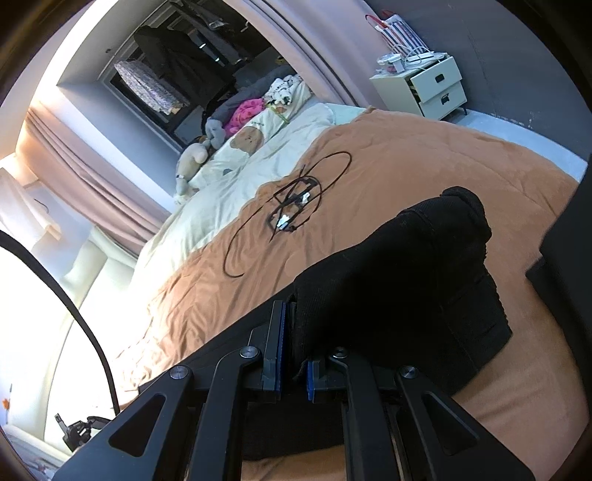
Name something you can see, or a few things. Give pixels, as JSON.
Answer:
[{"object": "pants", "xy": [407, 281]}, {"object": "white nightstand", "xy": [429, 89]}, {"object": "blanket", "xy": [407, 155]}]

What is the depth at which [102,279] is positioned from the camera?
3.834ft

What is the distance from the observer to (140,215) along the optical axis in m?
1.321

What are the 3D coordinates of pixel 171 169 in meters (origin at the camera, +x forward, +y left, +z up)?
(1.428, 0.852, 0.576)

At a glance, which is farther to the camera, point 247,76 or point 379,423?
point 247,76

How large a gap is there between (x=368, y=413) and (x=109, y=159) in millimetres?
1699

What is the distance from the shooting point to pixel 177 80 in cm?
110.5

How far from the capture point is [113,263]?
1309mm

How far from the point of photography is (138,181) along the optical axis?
1.220 m

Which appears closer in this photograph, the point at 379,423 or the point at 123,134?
the point at 379,423

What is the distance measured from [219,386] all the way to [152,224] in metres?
1.622

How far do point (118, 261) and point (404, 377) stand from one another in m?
1.828

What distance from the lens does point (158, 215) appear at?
1365 millimetres

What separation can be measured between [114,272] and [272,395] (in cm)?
172.3

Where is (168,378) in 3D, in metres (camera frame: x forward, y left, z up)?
(0.064, 0.042, -0.042)

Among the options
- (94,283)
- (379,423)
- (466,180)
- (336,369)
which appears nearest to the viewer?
(379,423)

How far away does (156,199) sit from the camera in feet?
4.332

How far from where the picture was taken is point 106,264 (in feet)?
4.114
